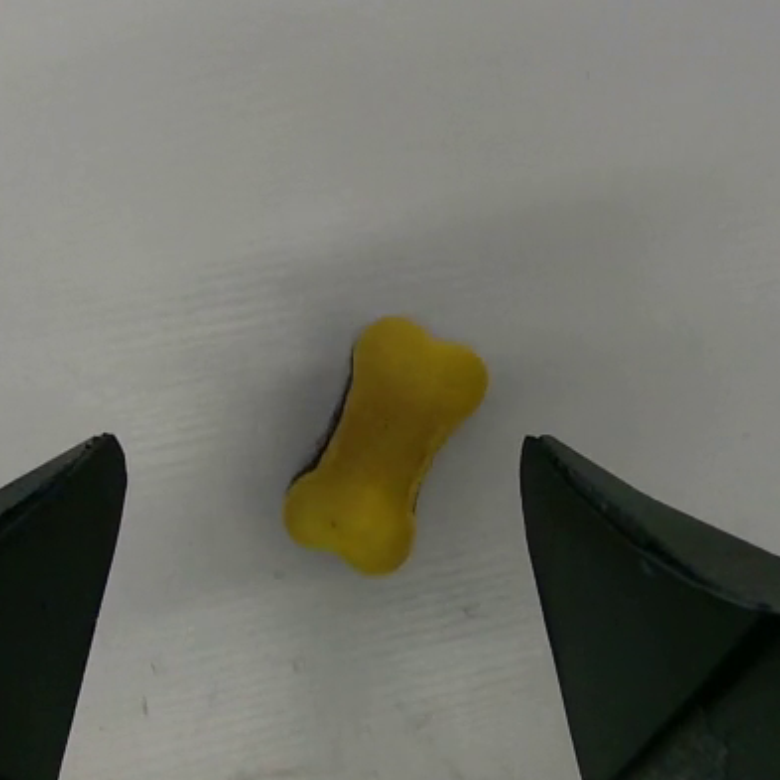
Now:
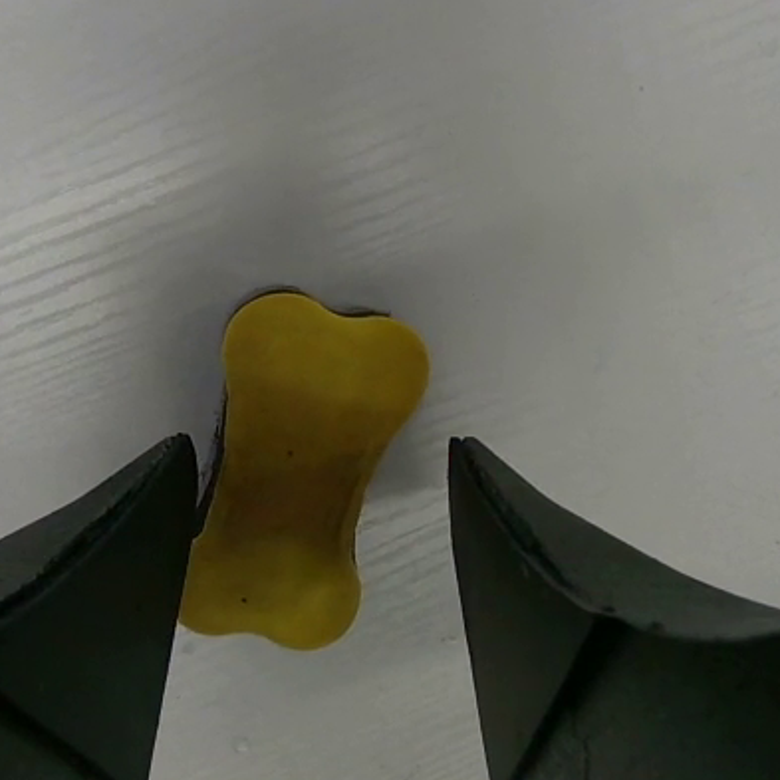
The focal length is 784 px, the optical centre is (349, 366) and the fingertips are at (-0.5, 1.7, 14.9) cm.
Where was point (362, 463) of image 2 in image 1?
[431, 442]
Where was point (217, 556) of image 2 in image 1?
[322, 488]
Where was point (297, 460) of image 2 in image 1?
[390, 431]
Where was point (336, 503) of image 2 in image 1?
[409, 467]
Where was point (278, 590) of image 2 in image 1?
[358, 523]
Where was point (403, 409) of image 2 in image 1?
[466, 410]
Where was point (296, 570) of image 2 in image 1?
[373, 511]
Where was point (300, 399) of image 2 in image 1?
[400, 389]
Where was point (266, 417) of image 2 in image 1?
[375, 397]
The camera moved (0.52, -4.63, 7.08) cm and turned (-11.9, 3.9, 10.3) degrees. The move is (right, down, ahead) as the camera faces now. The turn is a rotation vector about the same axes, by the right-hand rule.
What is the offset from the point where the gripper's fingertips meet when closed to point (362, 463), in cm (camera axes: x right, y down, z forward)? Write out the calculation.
Same point in image 1: (431, 442)
Lens distortion: small
With the camera's turn undone = (431, 442) rotated by (11.9, -3.9, -10.3) degrees = (375, 268)
Parallax in y = 268 - 463 = -195 px
Pixels from centre = 268 - 366 = -98 px
Depth = (focal length × move down - pixels from centre × move ahead) / parallax = (784 × (-4.63) - (-98) × 7.08) / (-195) = (-3629.92 - (-693.84)) / (-195) = -2936.08 / (-195) = 15.1 cm
Right of the camera = (x - centre x) × depth / focal length = (362 - 349) × 15.1 / 784 = 0.3 cm
Down from the camera = (y - centre y) × depth / focal length = (463 - 366) × 15.1 / 784 = 1.9 cm
From the fingertips = (right, down, depth) - fingertips = (0.3, 1.9, 15.1) - (-0.5, 1.7, 14.9) = (0.8, 0.2, 0.2) cm
Between the fingers? yes
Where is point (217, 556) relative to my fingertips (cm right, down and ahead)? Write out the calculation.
Same point in image 1: (322, 488)
Lens distortion: small
With the camera's turn undone = (322, 488) rotated by (11.9, -3.9, -10.3) degrees = (277, 333)
Parallax in y = 333 - 556 = -223 px
Pixels from centre = 333 - 366 = -33 px
Depth = (focal length × move down - pixels from centre × move ahead) / parallax = (784 × (-4.63) - (-33) × 7.08) / (-223) = (-3629.92 - (-233.64)) / (-223) = -3396.28 / (-223) = 15.2 cm
Right of the camera = (x - centre x) × depth / focal length = (217 - 349) × 15.2 / 784 = -2.6 cm
Down from the camera = (y - centre y) × depth / focal length = (556 - 366) × 15.2 / 784 = 3.7 cm
From the fingertips = (right, down, depth) - fingertips = (-2.6, 3.7, 15.2) - (-0.5, 1.7, 14.9) = (-2.1, 2.0, 0.3) cm
Between the fingers? maybe
